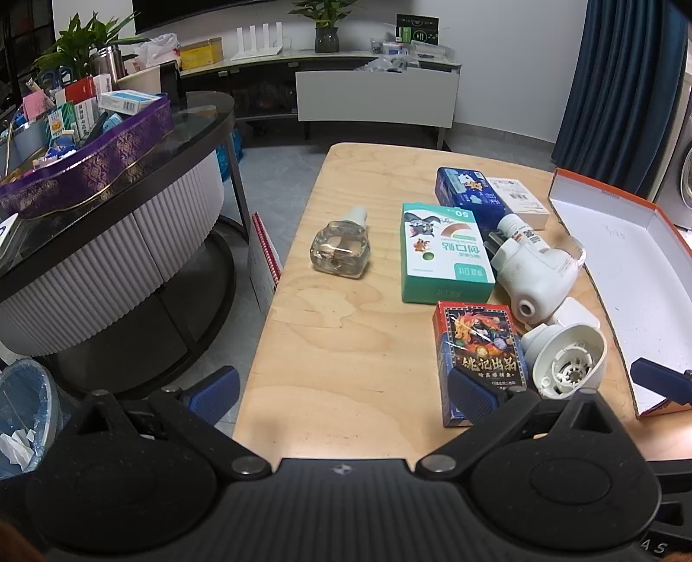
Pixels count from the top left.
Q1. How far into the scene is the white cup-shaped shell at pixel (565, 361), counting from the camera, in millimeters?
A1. 170

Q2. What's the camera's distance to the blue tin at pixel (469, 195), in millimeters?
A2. 306

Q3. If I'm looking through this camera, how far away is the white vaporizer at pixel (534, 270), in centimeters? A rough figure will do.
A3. 21

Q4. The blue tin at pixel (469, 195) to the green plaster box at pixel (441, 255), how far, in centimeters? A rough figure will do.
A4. 11

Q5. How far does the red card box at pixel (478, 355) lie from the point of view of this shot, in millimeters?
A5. 197

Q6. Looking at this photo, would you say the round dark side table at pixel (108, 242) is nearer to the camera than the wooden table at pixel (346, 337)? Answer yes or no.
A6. No.

